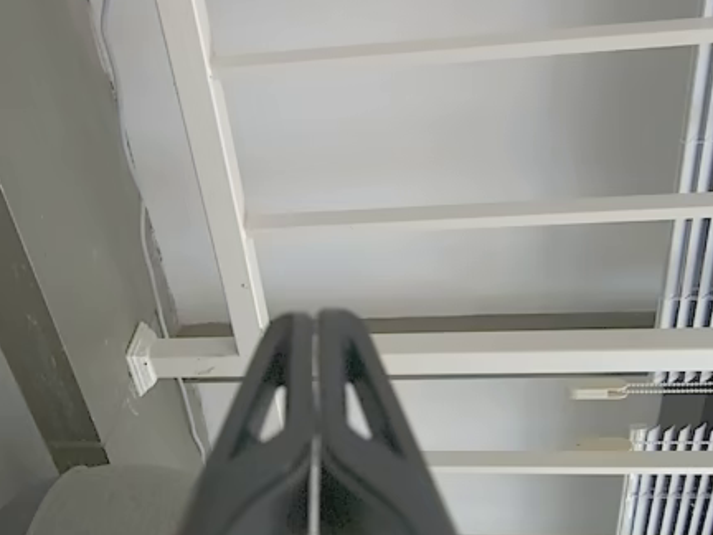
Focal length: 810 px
Which is further into the scene, the surface at 456,212 or the surface at 644,114?
the surface at 644,114
Of the surface at 609,496 and the surface at 365,18, which has the smaller depth?
the surface at 365,18
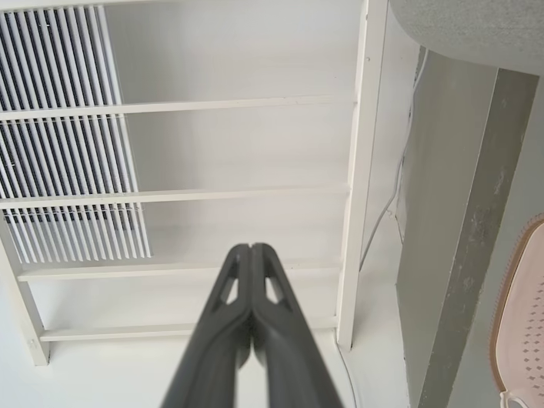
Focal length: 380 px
Which is further into the scene, the surface at 405,275 or the surface at 533,366?
the surface at 405,275
Of the surface at 125,194 and the surface at 220,169, which has the smaller depth?
the surface at 125,194
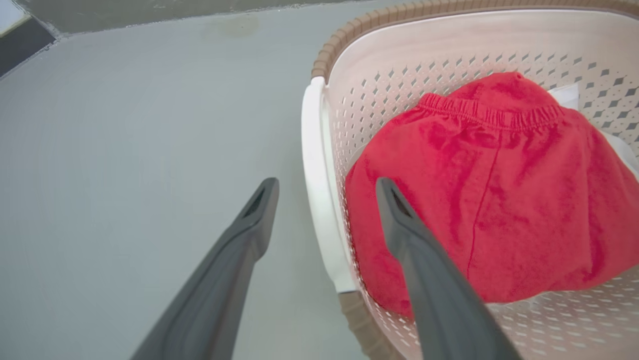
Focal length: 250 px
Which is further into the scene, the surface at 173,240 or the surface at 264,347?
the surface at 173,240
Of the surface at 187,69 and the surface at 488,278, which has the smaller depth?
the surface at 488,278
